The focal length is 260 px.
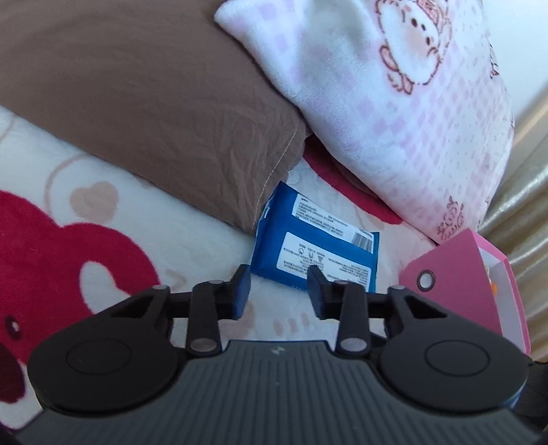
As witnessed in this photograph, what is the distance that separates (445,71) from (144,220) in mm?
310

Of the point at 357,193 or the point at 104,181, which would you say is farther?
the point at 357,193

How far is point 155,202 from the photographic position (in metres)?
0.162

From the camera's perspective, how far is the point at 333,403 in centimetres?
4.1

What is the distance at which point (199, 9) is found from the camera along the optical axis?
0.124 m

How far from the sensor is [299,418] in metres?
0.038

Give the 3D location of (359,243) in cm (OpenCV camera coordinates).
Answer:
(7.3, 2.8, 21.8)

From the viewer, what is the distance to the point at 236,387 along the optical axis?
0.151 feet

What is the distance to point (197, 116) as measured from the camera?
0.494ft

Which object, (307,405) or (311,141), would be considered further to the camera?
(311,141)

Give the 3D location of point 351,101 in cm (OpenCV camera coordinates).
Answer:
(5.4, -8.0, 16.8)

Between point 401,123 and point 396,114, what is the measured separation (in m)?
0.014

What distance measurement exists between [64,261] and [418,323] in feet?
0.561

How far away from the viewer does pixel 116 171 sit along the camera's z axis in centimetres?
15.1

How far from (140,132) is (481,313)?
1.065 ft

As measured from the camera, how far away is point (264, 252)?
180 millimetres

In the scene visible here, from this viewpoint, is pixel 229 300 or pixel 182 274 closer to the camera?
pixel 229 300

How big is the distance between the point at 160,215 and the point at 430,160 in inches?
11.62

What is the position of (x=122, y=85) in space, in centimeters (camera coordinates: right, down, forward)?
(-9.7, -7.9, 12.5)

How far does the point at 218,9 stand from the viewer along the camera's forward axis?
12.8cm

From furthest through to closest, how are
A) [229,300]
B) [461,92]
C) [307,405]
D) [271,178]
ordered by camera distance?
[461,92] > [271,178] > [229,300] > [307,405]

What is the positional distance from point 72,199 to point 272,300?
0.156 metres

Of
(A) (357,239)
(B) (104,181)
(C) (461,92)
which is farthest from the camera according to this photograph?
(C) (461,92)
